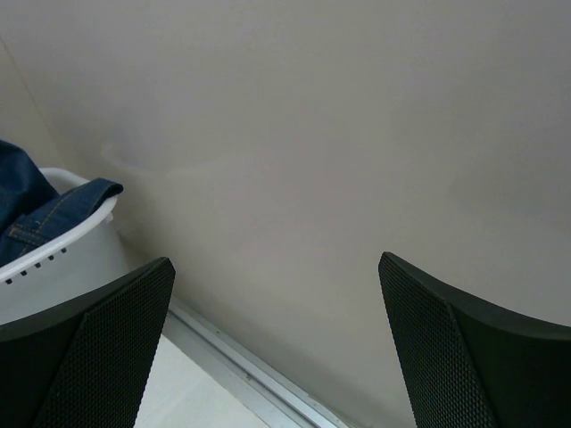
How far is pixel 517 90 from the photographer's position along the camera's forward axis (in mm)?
135

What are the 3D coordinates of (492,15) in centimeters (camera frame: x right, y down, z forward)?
(7.6, -7.5, 12.9)

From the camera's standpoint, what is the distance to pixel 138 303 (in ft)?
0.372

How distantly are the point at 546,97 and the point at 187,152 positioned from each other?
9.57 inches

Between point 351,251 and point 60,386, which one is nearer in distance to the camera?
point 60,386

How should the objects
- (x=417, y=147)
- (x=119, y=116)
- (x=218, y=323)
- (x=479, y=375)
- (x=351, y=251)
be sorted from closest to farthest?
(x=479, y=375) < (x=417, y=147) < (x=351, y=251) < (x=119, y=116) < (x=218, y=323)

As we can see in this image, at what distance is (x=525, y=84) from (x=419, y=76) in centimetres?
4.1

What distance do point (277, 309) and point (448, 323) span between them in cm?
24.2

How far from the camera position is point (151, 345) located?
0.405ft

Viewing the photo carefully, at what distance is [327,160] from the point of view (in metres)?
0.206

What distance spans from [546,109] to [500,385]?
116 millimetres

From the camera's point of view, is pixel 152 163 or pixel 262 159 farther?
pixel 152 163

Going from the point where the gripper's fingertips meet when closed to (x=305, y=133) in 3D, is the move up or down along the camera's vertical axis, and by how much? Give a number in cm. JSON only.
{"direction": "up", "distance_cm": 6.9}

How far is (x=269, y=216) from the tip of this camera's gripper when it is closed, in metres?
0.113

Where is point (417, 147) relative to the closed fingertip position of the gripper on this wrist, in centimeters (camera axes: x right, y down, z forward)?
(6.9, -5.3, 2.1)

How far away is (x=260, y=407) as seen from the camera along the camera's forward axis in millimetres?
312

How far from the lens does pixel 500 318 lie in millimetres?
77

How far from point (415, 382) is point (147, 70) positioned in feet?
0.926

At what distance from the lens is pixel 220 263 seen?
0.342m

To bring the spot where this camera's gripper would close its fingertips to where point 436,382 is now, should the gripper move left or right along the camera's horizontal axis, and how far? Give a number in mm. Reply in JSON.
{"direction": "right", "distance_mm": 44}

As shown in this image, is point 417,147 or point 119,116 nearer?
point 417,147

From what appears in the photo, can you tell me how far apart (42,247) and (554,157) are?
1.214 ft

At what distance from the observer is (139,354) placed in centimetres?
11.3

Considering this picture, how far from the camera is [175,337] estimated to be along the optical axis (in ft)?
1.313

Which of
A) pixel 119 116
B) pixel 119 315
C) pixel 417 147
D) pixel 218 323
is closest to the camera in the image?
pixel 119 315

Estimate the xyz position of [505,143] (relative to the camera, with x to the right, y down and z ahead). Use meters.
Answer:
(0.092, -0.031, 0.146)

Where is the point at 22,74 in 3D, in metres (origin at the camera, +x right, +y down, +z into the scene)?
(-0.359, -0.194, 0.471)
